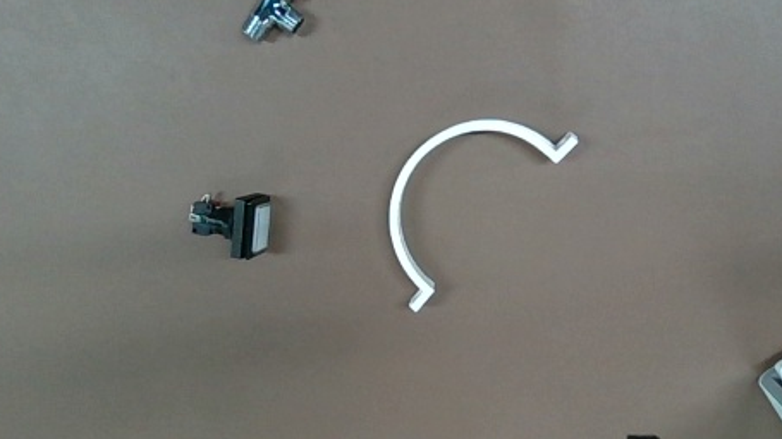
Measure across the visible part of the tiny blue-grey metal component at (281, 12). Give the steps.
Real size: about 3.7 cm
Opposite edges: (259, 1), (302, 24)
Apparent size = sqrt((302 - 259)^2 + (24 - 1)^2) = 49 px
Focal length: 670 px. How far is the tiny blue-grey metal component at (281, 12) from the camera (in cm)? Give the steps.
Distance from the camera = focal length * real size / apparent size = 670 * 3.7 / 49 = 50.6 cm
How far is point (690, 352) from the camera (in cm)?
59.0
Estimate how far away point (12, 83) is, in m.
0.54
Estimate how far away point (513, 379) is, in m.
0.59
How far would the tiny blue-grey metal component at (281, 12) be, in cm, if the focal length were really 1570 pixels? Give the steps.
Distance from the camera = focal length * real size / apparent size = 1570 * 3.7 / 49 = 118.6 cm
